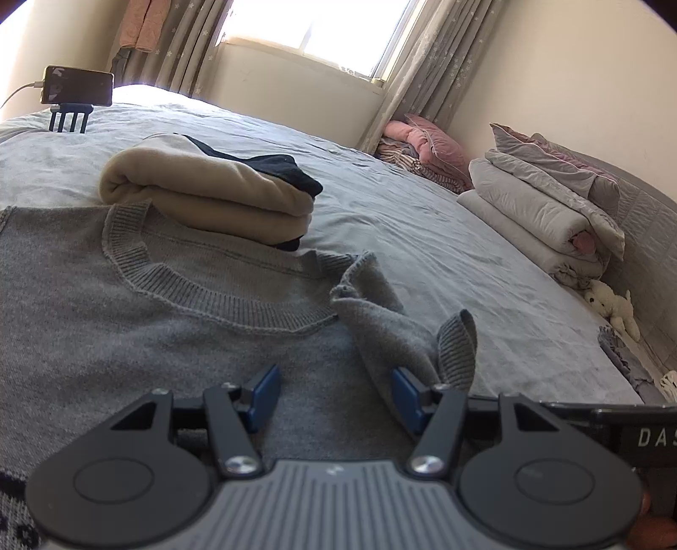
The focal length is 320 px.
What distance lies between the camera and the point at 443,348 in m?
0.17

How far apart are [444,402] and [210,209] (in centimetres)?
22.1

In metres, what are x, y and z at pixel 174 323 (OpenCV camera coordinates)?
(-0.084, 0.013, 0.151)

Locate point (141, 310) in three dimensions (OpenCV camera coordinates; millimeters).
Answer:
(-103, 7, 147)

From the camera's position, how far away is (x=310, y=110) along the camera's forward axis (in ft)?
6.69

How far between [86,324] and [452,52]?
109.84 inches

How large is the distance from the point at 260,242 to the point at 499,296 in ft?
1.14

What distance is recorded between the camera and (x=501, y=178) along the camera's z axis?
107.8 centimetres

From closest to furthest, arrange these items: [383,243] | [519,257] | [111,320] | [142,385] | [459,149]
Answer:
1. [142,385]
2. [111,320]
3. [383,243]
4. [519,257]
5. [459,149]

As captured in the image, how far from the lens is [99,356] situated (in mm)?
114

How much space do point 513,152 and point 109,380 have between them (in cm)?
148.0

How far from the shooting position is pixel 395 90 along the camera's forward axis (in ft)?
6.50

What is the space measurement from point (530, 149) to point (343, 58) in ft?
5.66

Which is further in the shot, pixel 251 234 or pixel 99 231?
pixel 251 234

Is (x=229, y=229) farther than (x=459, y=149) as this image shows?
No

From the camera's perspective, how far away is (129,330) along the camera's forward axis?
0.14 metres

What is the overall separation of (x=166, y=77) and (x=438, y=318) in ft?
7.38

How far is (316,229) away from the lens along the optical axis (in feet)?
1.10

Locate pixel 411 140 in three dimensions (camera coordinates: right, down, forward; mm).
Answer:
(514, -1047, 1882)

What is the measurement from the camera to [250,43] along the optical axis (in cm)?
160.4

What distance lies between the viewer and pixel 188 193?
8.81 inches

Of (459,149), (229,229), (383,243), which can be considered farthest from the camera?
(459,149)

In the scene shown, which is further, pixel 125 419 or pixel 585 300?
pixel 585 300
